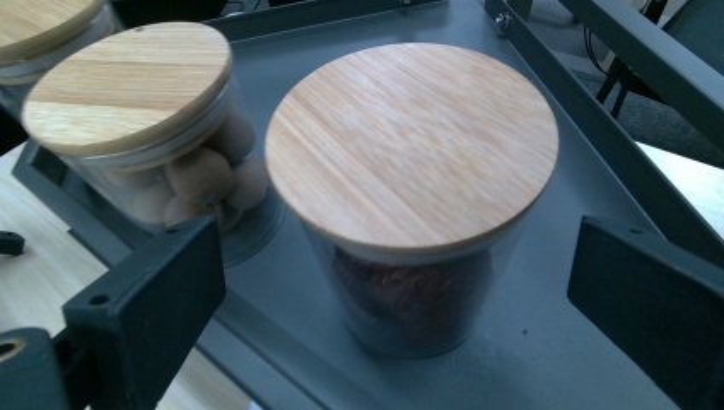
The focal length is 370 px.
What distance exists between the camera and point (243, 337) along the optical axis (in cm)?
15.5

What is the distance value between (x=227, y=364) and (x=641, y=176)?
0.682ft

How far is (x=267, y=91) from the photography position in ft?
0.822

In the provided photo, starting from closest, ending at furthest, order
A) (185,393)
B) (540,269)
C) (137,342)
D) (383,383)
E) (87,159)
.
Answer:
(137,342)
(87,159)
(383,383)
(540,269)
(185,393)

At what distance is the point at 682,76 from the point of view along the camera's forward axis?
153mm

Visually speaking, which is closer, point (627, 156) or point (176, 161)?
point (176, 161)

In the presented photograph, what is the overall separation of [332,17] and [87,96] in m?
0.213

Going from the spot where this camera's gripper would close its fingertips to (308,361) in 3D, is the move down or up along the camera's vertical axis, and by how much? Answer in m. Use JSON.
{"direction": "down", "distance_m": 0.056}

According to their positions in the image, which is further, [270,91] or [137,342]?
[270,91]

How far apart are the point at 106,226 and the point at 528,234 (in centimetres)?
20.3

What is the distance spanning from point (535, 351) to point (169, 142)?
0.152 m

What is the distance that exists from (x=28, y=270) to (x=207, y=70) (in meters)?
0.351

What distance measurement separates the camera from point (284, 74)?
261 millimetres

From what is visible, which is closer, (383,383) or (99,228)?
(383,383)

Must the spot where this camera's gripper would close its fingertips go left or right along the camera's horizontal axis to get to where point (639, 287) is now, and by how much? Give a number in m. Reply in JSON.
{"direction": "right", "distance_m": 0.048}

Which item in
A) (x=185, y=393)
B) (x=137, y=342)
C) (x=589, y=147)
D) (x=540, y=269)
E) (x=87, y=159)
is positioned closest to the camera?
(x=137, y=342)

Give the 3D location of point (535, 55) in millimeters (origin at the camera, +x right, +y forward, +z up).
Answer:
(114, 242, 98)

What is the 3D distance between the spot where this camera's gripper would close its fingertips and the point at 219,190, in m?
0.062

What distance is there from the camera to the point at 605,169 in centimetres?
19.9

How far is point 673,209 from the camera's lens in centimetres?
17.3

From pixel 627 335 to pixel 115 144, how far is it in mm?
141

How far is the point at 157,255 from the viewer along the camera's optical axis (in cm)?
7.3

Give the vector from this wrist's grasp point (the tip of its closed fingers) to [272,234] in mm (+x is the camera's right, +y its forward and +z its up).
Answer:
(-50, 61, -7)

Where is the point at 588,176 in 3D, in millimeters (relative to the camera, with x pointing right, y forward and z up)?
(121, 197, 15)

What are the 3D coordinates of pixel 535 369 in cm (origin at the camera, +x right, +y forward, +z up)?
(6.7, 14.2, -6.3)

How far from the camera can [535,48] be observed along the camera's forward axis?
0.795ft

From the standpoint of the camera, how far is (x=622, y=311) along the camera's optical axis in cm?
8.0
